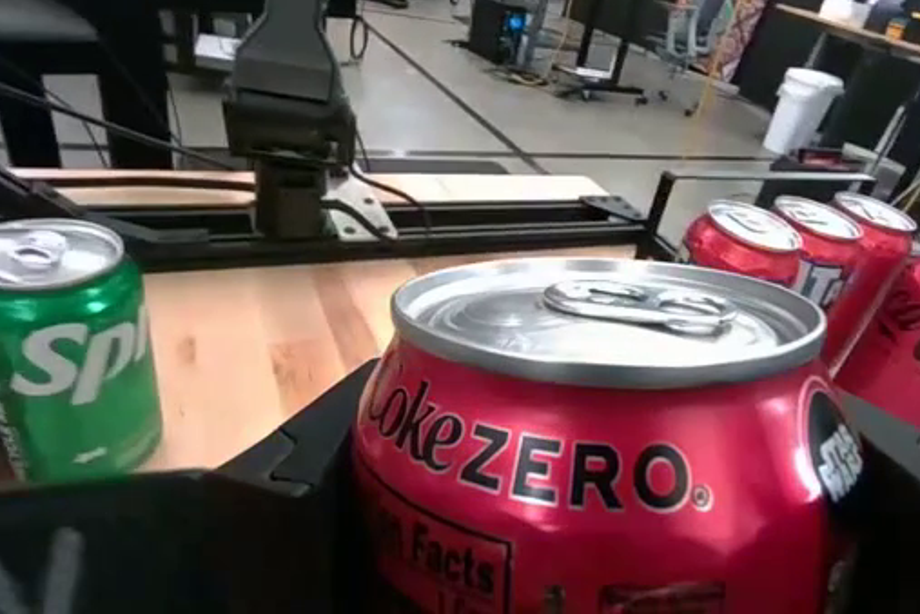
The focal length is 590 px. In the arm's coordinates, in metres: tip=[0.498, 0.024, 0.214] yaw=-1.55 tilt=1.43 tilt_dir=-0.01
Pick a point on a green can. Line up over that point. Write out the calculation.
Green can: pixel (44, 284)
Spot straight below the gripper: (585, 388)
Offset right in the picture: about -0.190 m
Offset up in the picture: about 0.113 m
Picture right, in the arm's axes = (cos(yaw), sin(yaw)) = (cos(-1.55), sin(-1.55)) = (0.021, -1.000)
Picture up, in the arm's axes = (-sin(yaw), cos(yaw)) = (1.000, 0.021)
Move = offset right * picture right + offset up * picture up = -0.190 * (0.021, -1.000) + 0.113 * (1.000, 0.021) = (0.109, 0.192) m
Goal = tip + move = (0.498, 0.024) + (0.109, 0.192) = (0.607, 0.216) m
Length of the move = sqrt(0.109^2 + 0.192^2) = 0.221 m
Lined up to begin with (within 0.02 m)? 0.221 >= 0.02, so no
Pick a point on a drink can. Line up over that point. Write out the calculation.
Drink can: pixel (743, 240)
Spot straight below the gripper: (585, 388)
Offset right in the picture: about 0.111 m
Offset up in the picture: about 0.197 m
Picture right, in the arm's axes = (cos(yaw), sin(yaw)) = (cos(-1.55), sin(-1.55)) = (0.021, -1.000)
Picture up, in the arm's axes = (-sin(yaw), cos(yaw)) = (1.000, 0.021)
Move = offset right * picture right + offset up * picture up = 0.111 * (0.021, -1.000) + 0.197 * (1.000, 0.021) = (0.199, -0.107) m
Goal = tip + move = (0.498, 0.024) + (0.199, -0.107) = (0.697, -0.083) m
Length of the move = sqrt(0.199^2 + (-0.107)^2) = 0.226 m
Lined up to begin with (within 0.02 m)? 0.226 >= 0.02, so no
